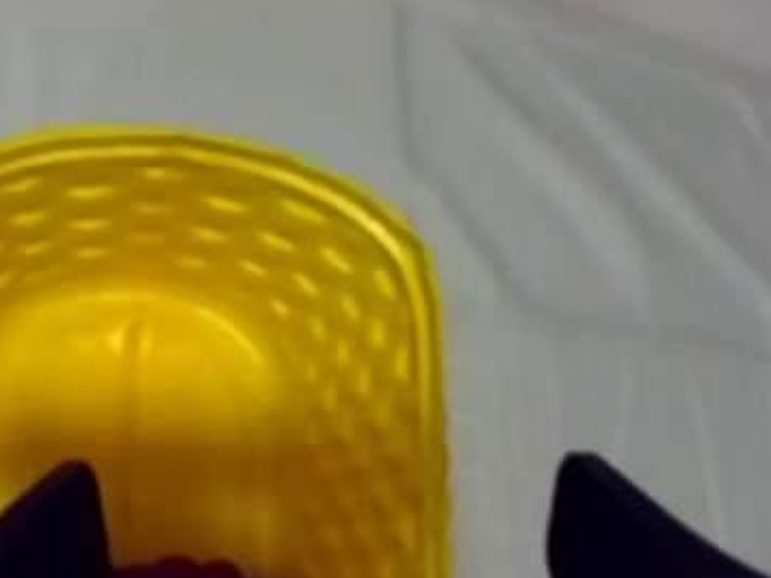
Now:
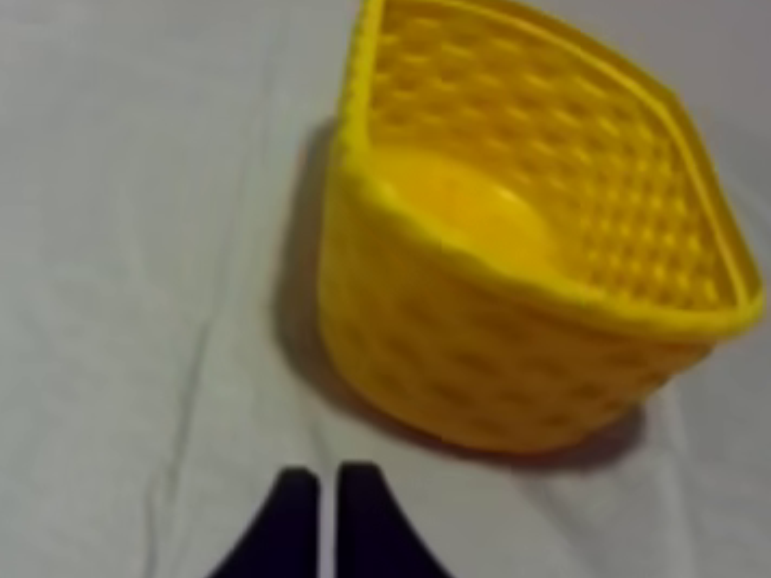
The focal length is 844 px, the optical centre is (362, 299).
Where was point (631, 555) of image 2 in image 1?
out of view
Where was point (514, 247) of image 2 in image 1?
[221, 412]
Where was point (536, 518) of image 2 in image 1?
out of view
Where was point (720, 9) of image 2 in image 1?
out of view
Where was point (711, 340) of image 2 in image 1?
out of view
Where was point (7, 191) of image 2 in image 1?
out of view
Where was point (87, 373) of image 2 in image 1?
out of view
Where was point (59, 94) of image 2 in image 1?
out of view
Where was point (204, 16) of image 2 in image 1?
out of view
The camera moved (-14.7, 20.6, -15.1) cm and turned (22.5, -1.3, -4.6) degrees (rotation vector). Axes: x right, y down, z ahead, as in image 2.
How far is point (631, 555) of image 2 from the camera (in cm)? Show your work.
In image 1: out of view, so can't triangulate
Estimated depth ≈ 34.7 cm
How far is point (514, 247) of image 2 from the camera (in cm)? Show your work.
In image 1: (221, 412)
Lens distortion: small
Without the rotation = (221, 412) rotated by (-22.5, 1.3, 4.6) degrees = (198, 773)
Parallax in y = 773 - 247 = 526 px
Pixels from centre = 773 - 299 = 474 px
Depth = (focal length × move down - pixels from centre × move ahead) / parallax = (844 × 20.6 - 474 × (-15.1)) / 526 = (17386.4 - (-7157.4)) / 526 = 24543.8 / 526 = 46.7 cm
